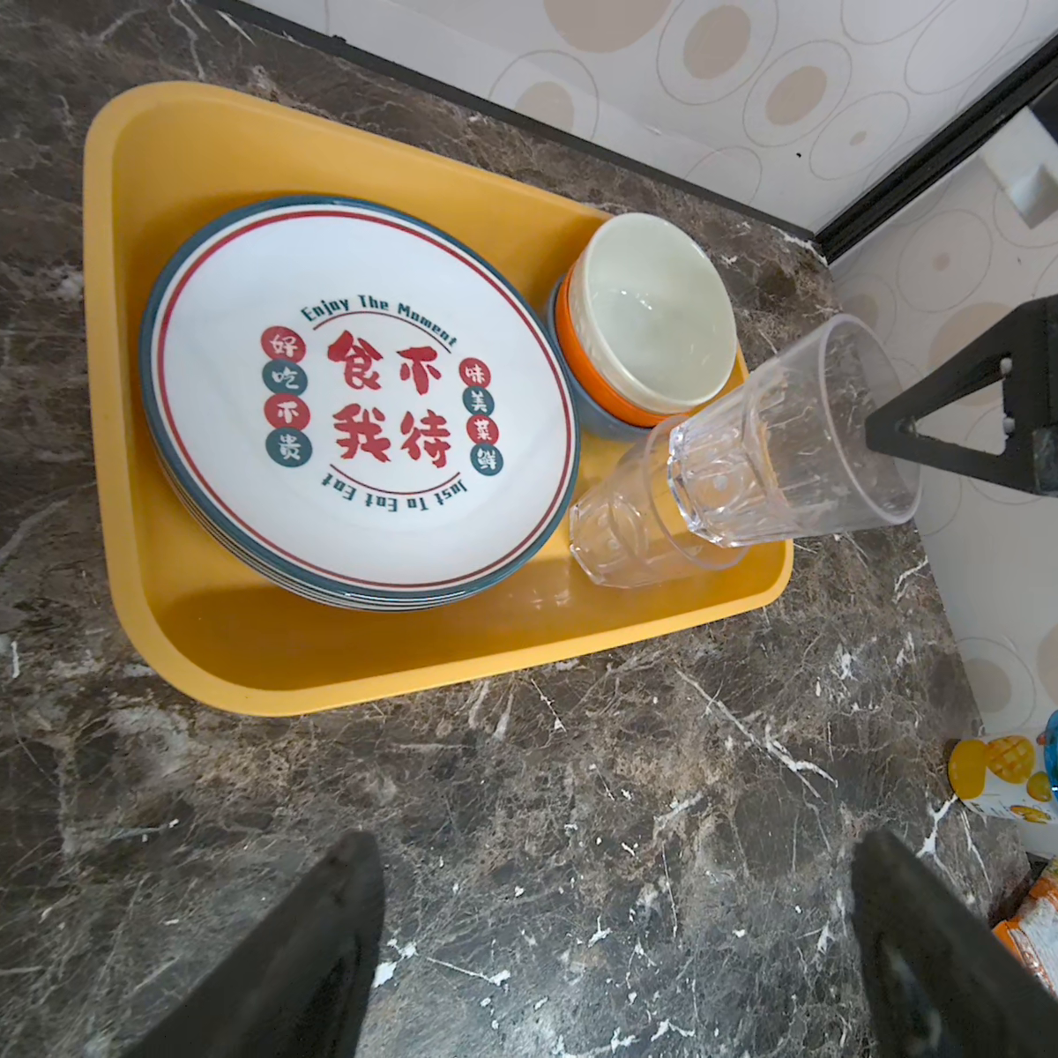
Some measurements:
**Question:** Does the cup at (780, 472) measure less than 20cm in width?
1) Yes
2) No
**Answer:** 1

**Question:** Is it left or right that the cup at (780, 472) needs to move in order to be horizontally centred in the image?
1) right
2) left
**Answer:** 2

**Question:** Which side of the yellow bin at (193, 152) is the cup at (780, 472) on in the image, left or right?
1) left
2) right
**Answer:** 2

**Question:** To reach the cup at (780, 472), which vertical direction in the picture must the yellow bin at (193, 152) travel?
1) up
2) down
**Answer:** 2

